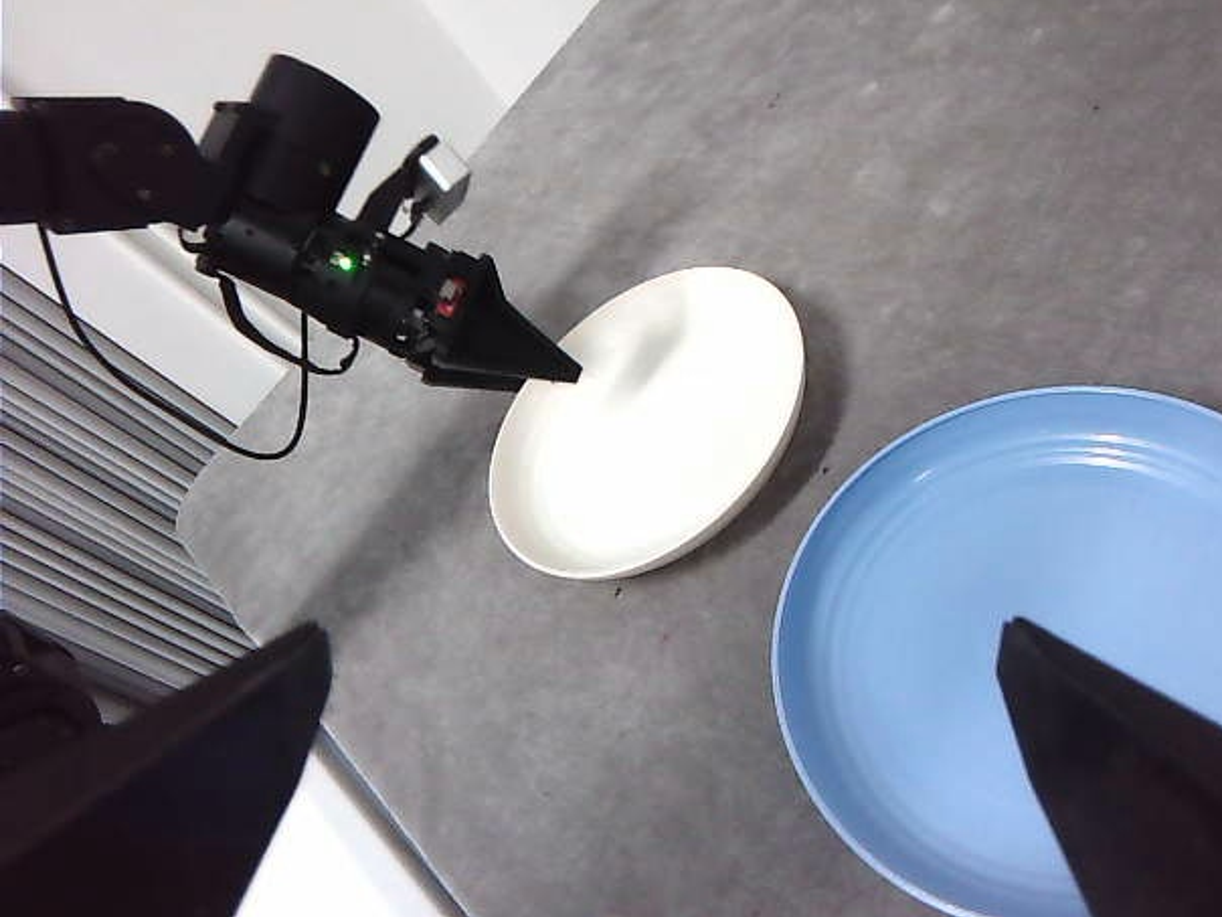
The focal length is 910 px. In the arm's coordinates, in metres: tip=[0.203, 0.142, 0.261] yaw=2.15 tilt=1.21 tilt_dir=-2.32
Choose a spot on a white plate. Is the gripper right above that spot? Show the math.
White plate: pixel (618, 468)
Where the gripper would land: below the picture
Gap right in the picture ≈ -0.166 m
Gap up in the picture ≈ 0.276 m
Picture right, in the arm's axes = (cos(yaw), sin(yaw)) = (cos(2.15), sin(2.15)) = (-0.547, 0.837)
Picture up, in the arm's axes = (-sin(yaw), cos(yaw)) = (-0.837, -0.547)
Move = gap right × picture right + gap up × picture up = -0.166 × (-0.547, 0.837) + 0.276 × (-0.837, -0.547) = (-0.140, -0.290) m
Target = tip + move = (0.203, 0.142) + (-0.140, -0.290) = (0.063, -0.148) m
Distance to move = √((-0.140)² + (-0.290)²) = 0.322 m
Lined up (within 0.02 m)? 0.322 ≥ 0.02, so no
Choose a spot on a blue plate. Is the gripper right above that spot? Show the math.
Blue plate: pixel (1121, 519)
Where the gripper would land: below the picture
Gap right in the picture ≈ 0.060 m
Gap up in the picture ≈ 0.151 m
Picture right, in the arm's axes = (cos(yaw), sin(yaw)) = (cos(2.15), sin(2.15)) = (-0.547, 0.837)
Picture up, in the arm's axes = (-sin(yaw), cos(yaw)) = (-0.837, -0.547)
Move = gap right × picture right + gap up × picture up = 0.060 × (-0.547, 0.837) + 0.151 × (-0.837, -0.547) = (-0.159, -0.032) m
Target = tip + move = (0.203, 0.142) + (-0.159, -0.032) = (0.044, 0.110) m
Distance to move = √((-0.159)² + (-0.032)²) = 0.162 m
Lined up (within 0.02 m)? 0.162 ≥ 0.02, so no
